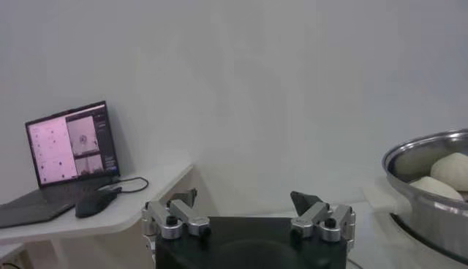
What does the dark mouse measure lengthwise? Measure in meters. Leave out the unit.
0.117
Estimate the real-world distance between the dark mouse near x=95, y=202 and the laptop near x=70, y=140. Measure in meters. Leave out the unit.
0.415
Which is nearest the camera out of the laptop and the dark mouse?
dark mouse
